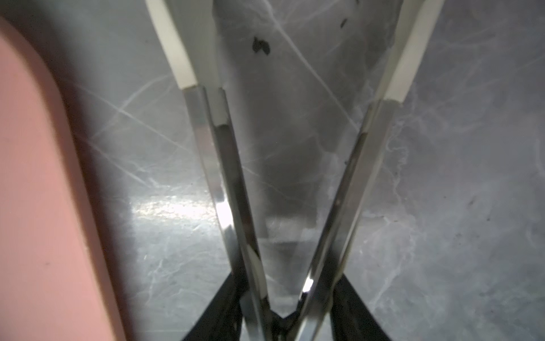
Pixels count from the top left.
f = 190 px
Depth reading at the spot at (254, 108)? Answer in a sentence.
I'd say 8.9 centimeters.
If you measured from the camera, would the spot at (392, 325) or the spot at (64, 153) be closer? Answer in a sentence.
The spot at (64, 153) is closest.
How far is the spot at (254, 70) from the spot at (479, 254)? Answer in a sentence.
I'd say 19.2 centimeters.
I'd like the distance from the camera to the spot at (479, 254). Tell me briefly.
Maybe 13.8 centimeters.
